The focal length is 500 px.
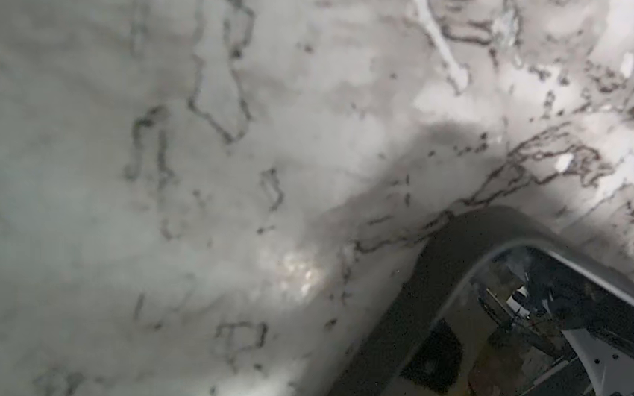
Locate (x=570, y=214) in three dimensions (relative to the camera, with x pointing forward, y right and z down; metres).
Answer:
(0.109, 0.059, 0.004)

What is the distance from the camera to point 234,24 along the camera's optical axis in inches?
2.62

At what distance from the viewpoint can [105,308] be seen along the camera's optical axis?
2.92 inches

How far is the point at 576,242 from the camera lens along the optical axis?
0.114m

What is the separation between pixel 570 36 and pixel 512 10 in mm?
16

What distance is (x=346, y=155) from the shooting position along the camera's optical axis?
0.263 ft

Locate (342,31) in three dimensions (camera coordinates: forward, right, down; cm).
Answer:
(7.2, 0.4, -2.2)

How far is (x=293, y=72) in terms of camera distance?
72 mm

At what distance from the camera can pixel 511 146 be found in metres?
0.094

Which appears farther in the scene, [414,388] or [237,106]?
[414,388]

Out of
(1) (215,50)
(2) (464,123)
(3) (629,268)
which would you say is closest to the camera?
(1) (215,50)

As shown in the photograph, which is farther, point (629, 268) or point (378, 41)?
point (629, 268)

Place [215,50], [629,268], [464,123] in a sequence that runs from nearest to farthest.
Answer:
[215,50]
[464,123]
[629,268]

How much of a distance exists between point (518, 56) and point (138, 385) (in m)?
0.081

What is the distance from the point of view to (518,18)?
83 millimetres

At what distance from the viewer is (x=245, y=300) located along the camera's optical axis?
0.272 feet

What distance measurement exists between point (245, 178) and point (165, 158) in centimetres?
1.1

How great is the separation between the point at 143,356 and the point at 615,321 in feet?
0.347

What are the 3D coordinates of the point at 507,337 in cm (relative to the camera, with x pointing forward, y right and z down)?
(10.4, 4.2, 2.8)

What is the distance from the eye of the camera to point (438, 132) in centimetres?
8.6

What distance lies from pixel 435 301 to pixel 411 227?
0.013 metres

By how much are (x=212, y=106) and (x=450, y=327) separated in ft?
0.198

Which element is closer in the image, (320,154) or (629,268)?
(320,154)
